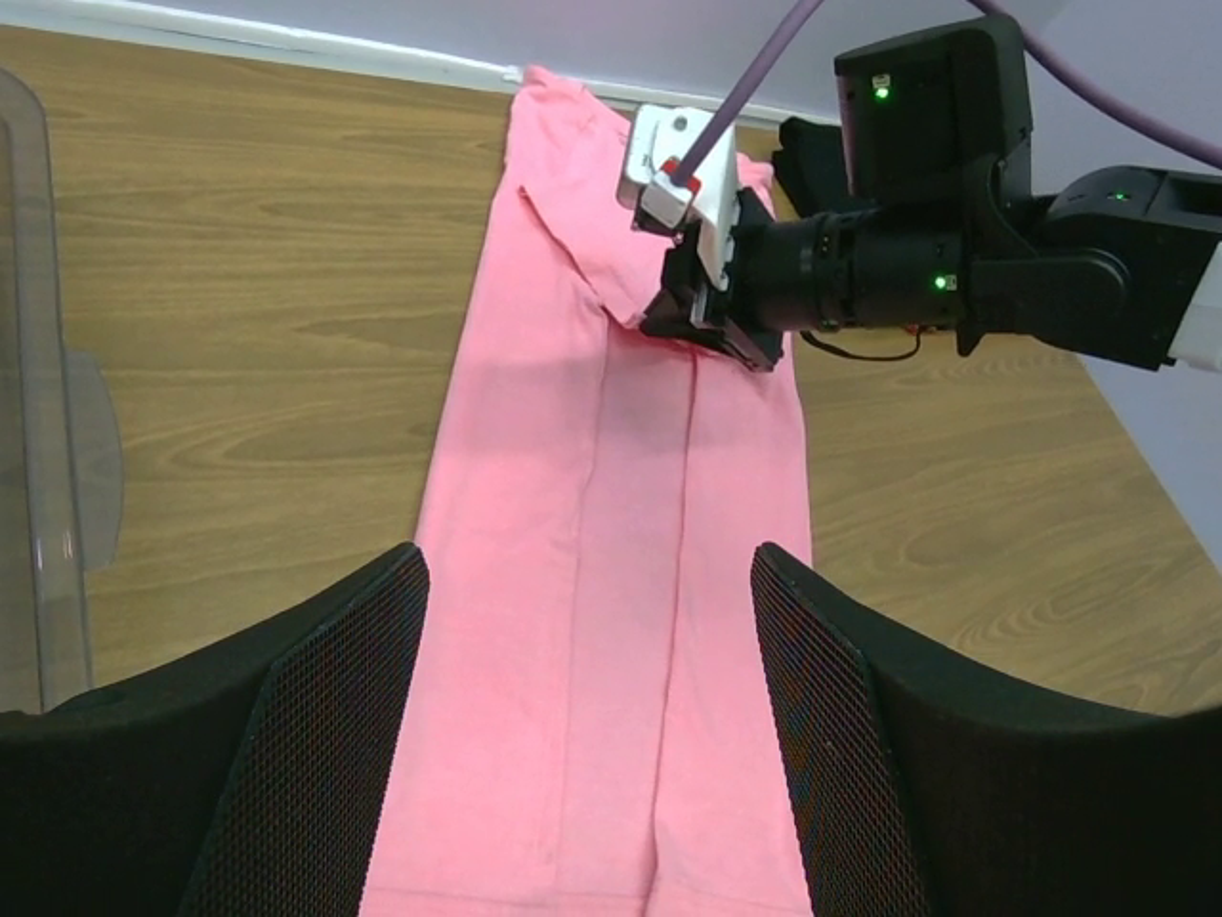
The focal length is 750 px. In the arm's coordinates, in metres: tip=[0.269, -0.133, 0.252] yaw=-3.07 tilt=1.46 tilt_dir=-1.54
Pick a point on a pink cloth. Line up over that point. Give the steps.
Pink cloth: at (587, 765)
Where the gripper would land: (404, 769)
Error right in the image ≈ 0.089 m
Error up in the image ≈ 0.009 m
Image right, in the arm's axes = (cos(yaw), sin(yaw)) = (cos(-3.07), sin(-3.07)) = (-0.997, -0.072)
Image up, in the arm's axes = (-sin(yaw), cos(yaw)) = (0.072, -0.997)
Move = error right × image right + error up × image up = 0.089 × (-0.997, -0.072) + 0.009 × (0.072, -0.997) = (-0.088, -0.015) m
Target = tip + move = (0.269, -0.133) + (-0.088, -0.015) = (0.181, -0.148) m
Distance to move = √((-0.088)² + (-0.015)²) = 0.089 m
Lined up already (within 0.02 m)? 0.089 ≥ 0.02, so no
